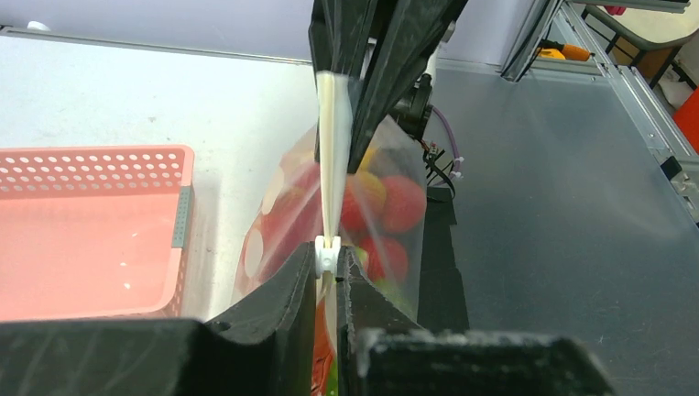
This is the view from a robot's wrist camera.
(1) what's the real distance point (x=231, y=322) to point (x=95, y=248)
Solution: 0.477 meters
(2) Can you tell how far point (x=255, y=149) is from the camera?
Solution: 0.589 meters
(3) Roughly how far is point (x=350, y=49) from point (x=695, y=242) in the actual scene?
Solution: 0.668 meters
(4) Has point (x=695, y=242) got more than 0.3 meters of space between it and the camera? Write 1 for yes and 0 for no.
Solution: 1
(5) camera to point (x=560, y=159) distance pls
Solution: 0.647 meters
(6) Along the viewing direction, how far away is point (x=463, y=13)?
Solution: 0.726 meters
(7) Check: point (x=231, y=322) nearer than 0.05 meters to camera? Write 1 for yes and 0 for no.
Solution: 0
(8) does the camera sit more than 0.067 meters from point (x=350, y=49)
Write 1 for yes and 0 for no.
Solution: 1
